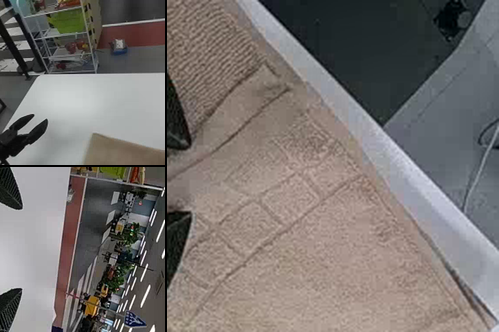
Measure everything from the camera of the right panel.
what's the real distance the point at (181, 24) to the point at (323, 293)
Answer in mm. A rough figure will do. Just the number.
194
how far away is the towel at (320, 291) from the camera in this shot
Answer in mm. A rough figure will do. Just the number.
267
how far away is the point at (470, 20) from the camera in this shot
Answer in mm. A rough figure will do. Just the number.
728
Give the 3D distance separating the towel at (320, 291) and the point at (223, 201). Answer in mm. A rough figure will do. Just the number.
103
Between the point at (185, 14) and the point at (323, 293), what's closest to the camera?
point at (185, 14)
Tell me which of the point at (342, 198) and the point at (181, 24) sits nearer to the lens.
point at (181, 24)
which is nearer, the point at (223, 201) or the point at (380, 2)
point at (223, 201)
